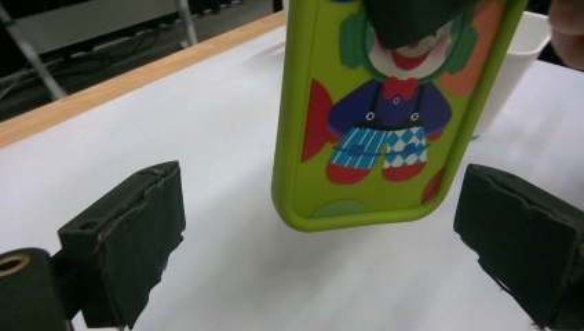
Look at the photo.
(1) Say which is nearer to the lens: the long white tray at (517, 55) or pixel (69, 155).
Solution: the long white tray at (517, 55)
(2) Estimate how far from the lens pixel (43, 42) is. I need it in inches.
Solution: 52.7 in
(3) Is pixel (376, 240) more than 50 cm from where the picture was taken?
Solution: no
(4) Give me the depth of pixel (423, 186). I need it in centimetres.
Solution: 12.2 cm
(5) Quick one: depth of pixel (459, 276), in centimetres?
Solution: 21.0 cm
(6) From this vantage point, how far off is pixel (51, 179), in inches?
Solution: 11.1 in
